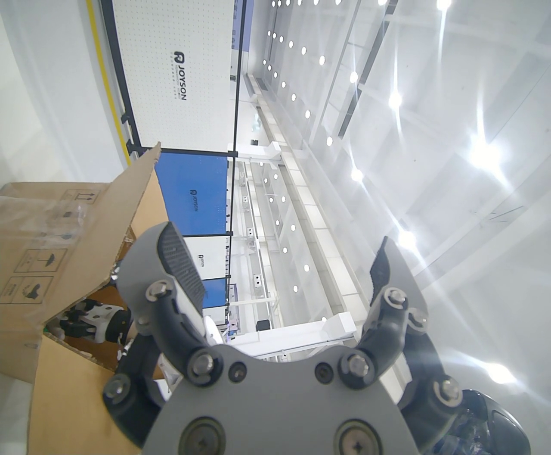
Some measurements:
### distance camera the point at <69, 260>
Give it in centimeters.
22.0

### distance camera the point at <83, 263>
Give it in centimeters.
19.8

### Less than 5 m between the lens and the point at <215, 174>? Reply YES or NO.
YES.

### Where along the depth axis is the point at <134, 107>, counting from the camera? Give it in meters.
1.917

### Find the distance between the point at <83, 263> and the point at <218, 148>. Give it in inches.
96.5

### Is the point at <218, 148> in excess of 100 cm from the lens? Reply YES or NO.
YES.

